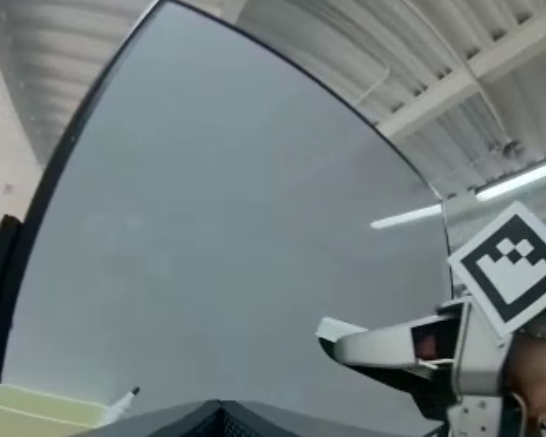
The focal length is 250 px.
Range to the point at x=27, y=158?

245.7 cm

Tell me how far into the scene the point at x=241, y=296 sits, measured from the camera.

30.7 cm

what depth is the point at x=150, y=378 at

20.3 cm

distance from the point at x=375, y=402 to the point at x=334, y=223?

37.3 cm

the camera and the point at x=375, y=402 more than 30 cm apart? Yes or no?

Yes

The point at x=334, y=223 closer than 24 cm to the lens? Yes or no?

No

